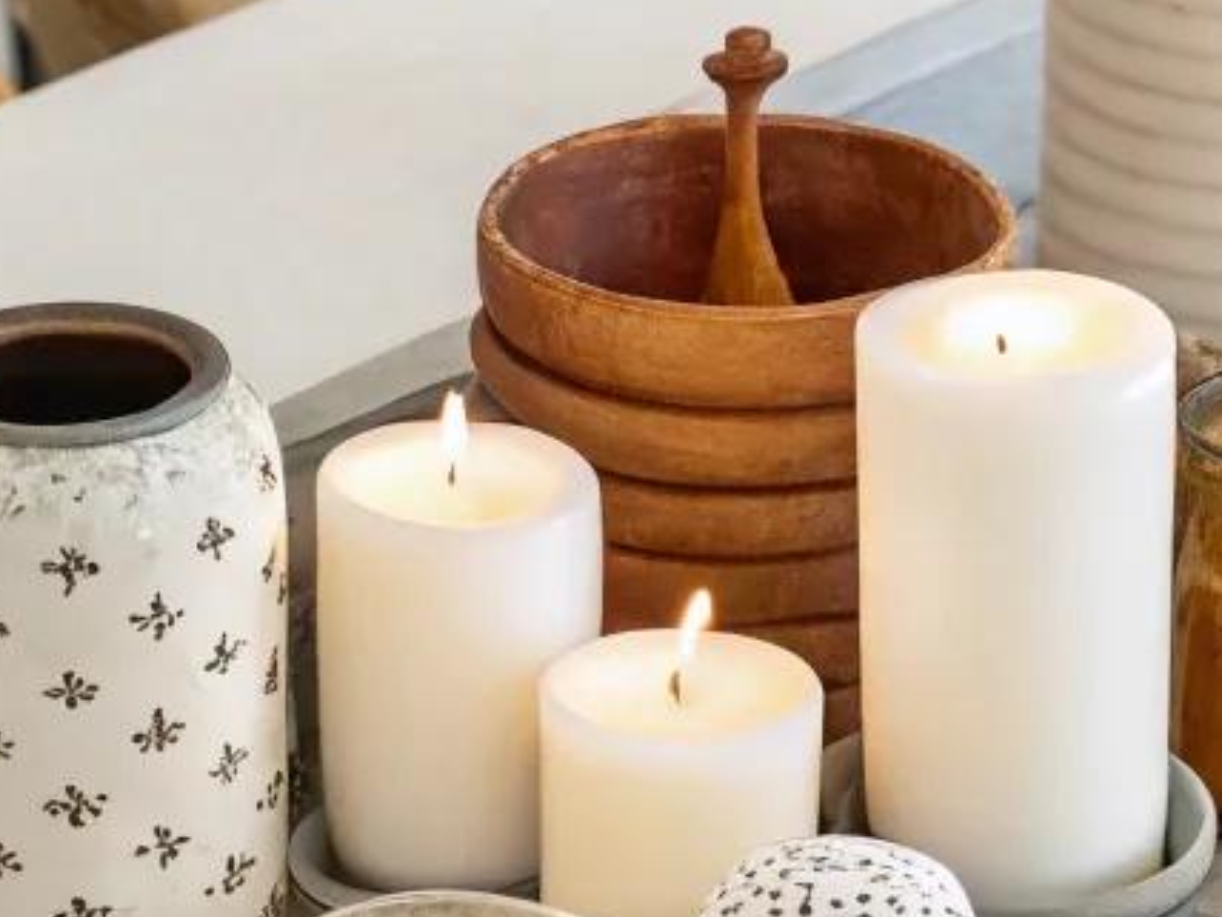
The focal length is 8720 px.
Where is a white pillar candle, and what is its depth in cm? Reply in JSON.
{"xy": [1017, 575], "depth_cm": 193.3}
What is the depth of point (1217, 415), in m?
2.047
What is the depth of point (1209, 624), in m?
2.024
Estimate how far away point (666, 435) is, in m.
2.012
